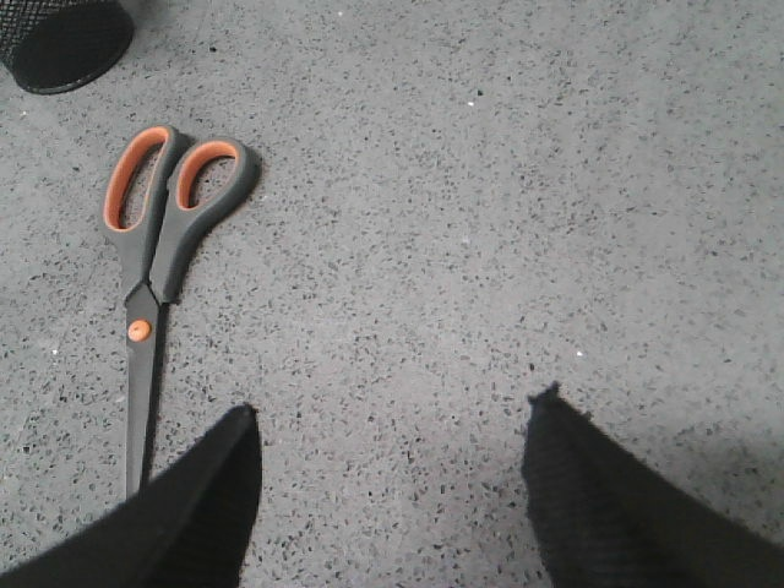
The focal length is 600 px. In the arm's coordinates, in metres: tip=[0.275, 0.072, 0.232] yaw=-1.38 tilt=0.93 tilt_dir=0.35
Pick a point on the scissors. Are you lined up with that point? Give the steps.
Scissors: at (153, 262)
Going straight down, the gripper lands at: (468, 536)
Error right in the picture ≈ -0.136 m
Error up in the picture ≈ 0.127 m
Picture right, in the arm's axes = (cos(yaw), sin(yaw)) = (cos(-1.38), sin(-1.38)) = (0.190, -0.982)
Picture up, in the arm's axes = (-sin(yaw), cos(yaw)) = (0.982, 0.190)
Move = error right · picture right + error up · picture up = -0.136 · (0.190, -0.982) + 0.127 · (0.982, 0.190) = (0.099, 0.158) m
Goal = tip + move = (0.275, 0.072) + (0.099, 0.158) = (0.374, 0.230) m
Length of the move = √(0.099² + 0.158²) = 0.186 m
Lined up (within 0.02 m)? 0.186 ≥ 0.02, so no
